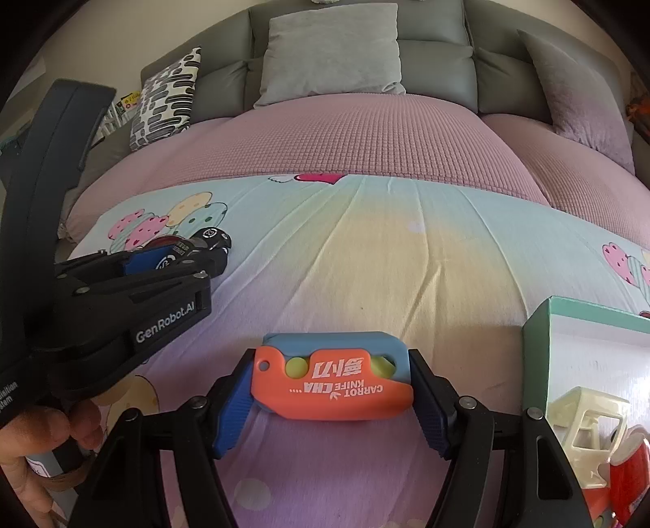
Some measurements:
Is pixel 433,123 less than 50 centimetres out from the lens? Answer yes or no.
Yes.
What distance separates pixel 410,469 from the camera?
8.5 centimetres.
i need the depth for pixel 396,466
8.8 centimetres.
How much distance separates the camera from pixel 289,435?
10.3 centimetres.
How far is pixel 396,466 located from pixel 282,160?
33.4 centimetres.
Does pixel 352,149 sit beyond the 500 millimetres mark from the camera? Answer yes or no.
No.
